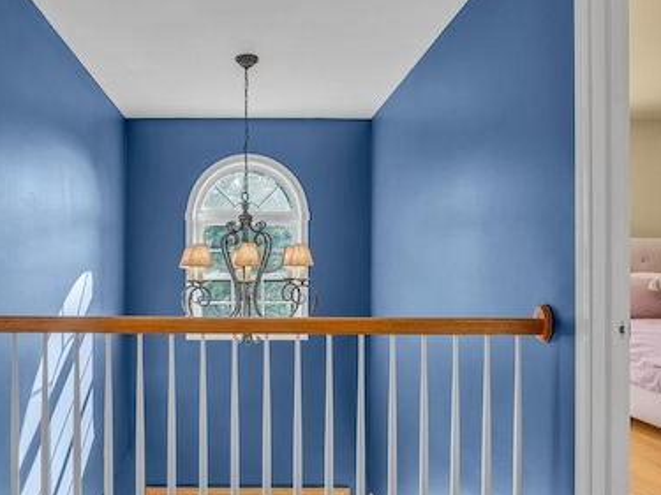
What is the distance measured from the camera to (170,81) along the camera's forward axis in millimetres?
3586

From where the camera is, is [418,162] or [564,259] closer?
[564,259]

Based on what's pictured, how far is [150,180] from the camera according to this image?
182 inches

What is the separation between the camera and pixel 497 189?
2357mm

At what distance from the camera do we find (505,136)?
2.29 meters

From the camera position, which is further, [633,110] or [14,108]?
[633,110]

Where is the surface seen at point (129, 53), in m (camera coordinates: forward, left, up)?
(3.03, 1.14, 1.10)

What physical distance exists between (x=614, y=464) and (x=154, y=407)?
367 centimetres

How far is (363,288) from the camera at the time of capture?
4897 millimetres

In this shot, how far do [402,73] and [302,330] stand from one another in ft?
7.63

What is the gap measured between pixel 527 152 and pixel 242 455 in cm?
362

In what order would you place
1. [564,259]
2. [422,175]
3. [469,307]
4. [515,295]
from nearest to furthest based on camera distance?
[564,259] < [515,295] < [469,307] < [422,175]

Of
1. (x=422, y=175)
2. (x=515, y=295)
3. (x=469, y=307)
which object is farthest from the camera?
(x=422, y=175)

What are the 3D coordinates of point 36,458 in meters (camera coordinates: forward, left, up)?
(2.45, 1.41, -1.02)

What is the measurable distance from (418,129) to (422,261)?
803 millimetres

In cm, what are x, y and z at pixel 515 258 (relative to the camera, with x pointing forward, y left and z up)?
(219, -67, -4)

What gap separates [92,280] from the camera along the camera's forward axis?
3452 mm

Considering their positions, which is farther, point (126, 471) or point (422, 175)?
point (126, 471)

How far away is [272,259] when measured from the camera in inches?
196

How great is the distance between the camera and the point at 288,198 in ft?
16.0

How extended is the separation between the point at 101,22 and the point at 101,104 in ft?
3.95

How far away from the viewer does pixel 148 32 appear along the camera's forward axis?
2.76m

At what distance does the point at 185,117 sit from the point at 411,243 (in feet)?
7.36
